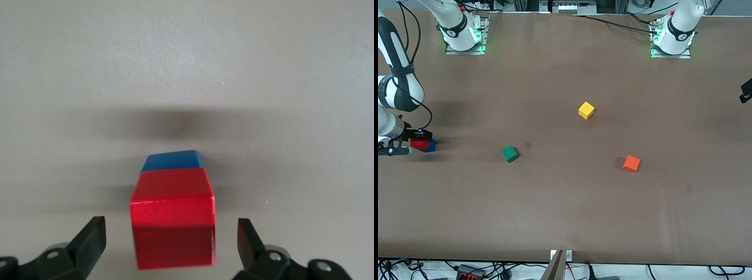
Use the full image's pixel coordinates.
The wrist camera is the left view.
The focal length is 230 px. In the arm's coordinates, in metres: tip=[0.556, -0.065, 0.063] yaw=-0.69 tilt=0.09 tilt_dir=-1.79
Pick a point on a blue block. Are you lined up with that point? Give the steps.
Blue block: pixel (171, 160)
Going straight down, the gripper lands at: (173, 223)
Offset right in the picture: about -0.002 m
Offset up in the picture: about 0.035 m
Picture right, in the arm's axes = (cos(yaw), sin(yaw)) = (cos(-0.69), sin(-0.69)) = (0.771, -0.637)
Picture up, in the arm's axes = (-sin(yaw), cos(yaw)) = (0.637, 0.771)
Move = offset right * picture right + offset up * picture up = -0.002 * (0.771, -0.637) + 0.035 * (0.637, 0.771) = (0.021, 0.028) m
Goal = tip + move = (0.556, -0.065) + (0.021, 0.028) = (0.577, -0.037) m
Length of the move = sqrt(0.021^2 + 0.028^2) = 0.035 m
Lined up (within 0.02 m)? 0.035 >= 0.02, so no
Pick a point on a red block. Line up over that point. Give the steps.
Red block: pixel (173, 219)
Going straight down, the gripper lands at: (173, 223)
Offset right in the picture: about 0.001 m
Offset up in the picture: about 0.021 m
Picture right, in the arm's axes = (cos(yaw), sin(yaw)) = (cos(-0.69), sin(-0.69)) = (0.771, -0.637)
Picture up, in the arm's axes = (-sin(yaw), cos(yaw)) = (0.637, 0.771)
Move = offset right * picture right + offset up * picture up = 0.001 * (0.771, -0.637) + 0.021 * (0.637, 0.771) = (0.014, 0.016) m
Goal = tip + move = (0.556, -0.065) + (0.014, 0.016) = (0.570, -0.049) m
Length of the move = sqrt(0.014^2 + 0.016^2) = 0.021 m
Already lined up (within 0.02 m)? 0.021 >= 0.02, so no
